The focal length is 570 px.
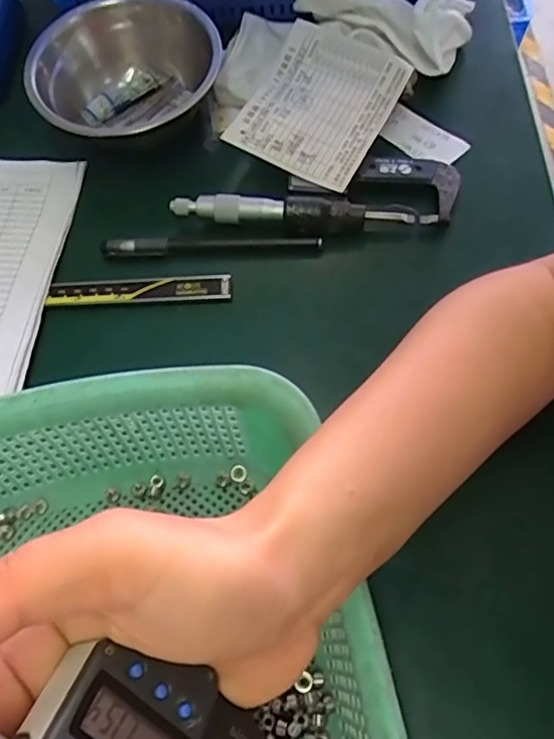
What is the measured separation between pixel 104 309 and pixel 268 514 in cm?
22.7

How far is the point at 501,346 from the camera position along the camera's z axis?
0.24 meters

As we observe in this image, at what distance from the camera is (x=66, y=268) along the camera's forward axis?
0.37 metres

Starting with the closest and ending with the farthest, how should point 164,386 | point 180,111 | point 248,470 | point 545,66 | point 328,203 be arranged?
point 164,386 → point 248,470 → point 328,203 → point 180,111 → point 545,66

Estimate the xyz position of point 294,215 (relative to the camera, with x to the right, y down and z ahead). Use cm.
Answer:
(1.1, -9.6, 35.7)

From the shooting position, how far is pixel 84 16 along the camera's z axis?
36.9 centimetres

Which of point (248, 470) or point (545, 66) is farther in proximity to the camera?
point (545, 66)

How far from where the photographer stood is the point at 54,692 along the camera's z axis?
0.15 metres

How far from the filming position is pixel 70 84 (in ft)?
1.27

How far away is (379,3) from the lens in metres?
0.39

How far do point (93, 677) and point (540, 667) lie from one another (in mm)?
234

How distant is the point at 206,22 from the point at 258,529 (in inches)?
13.80

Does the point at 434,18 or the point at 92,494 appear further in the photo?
the point at 434,18

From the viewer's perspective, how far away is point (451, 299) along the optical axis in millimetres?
262

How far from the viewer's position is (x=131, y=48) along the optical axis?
395 millimetres

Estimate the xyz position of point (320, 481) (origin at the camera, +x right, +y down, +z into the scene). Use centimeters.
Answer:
(1.4, 3.6, 18.5)

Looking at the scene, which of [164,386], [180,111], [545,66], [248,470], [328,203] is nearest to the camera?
[164,386]

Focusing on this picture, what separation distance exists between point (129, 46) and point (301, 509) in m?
0.36

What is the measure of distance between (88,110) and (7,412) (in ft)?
0.82

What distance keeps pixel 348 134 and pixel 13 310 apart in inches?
9.38

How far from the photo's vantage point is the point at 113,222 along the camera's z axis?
392 mm

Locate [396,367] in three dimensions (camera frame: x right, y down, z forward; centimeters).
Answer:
(4.8, -0.1, 23.0)
